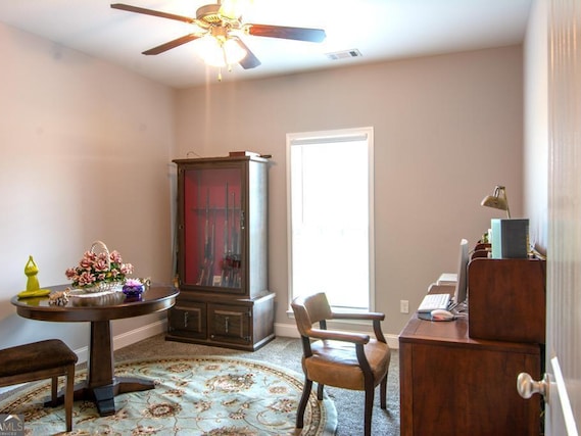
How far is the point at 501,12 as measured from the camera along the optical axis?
314 cm

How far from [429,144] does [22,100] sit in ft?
11.0

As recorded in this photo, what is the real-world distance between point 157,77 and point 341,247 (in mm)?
2583

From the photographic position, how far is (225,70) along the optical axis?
4.40 metres

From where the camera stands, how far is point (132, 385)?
124 inches

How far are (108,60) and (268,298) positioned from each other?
2.72 meters

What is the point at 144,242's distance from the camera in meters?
4.59

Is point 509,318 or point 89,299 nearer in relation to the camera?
point 509,318

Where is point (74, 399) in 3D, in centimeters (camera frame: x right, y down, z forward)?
(-145, 122, 298)

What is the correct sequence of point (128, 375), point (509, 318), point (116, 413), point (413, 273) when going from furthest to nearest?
point (413, 273) → point (128, 375) → point (116, 413) → point (509, 318)

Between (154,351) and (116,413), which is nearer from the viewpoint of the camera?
(116,413)

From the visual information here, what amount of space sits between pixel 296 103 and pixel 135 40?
1.62m

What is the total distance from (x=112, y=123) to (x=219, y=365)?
7.96ft

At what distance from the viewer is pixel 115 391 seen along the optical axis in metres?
3.05

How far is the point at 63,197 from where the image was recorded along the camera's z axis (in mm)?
3713

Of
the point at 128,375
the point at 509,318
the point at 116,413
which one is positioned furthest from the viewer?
the point at 128,375

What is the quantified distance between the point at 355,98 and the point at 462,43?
3.36 ft

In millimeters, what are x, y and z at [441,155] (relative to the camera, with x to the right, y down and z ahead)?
(1350, -556, 4006)

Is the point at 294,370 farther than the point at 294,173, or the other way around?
the point at 294,173

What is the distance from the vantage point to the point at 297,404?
295 centimetres

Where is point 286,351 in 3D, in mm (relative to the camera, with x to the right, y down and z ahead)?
(-38, 1232, 4117)

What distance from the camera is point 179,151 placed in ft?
16.5

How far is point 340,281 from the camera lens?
4.51 meters
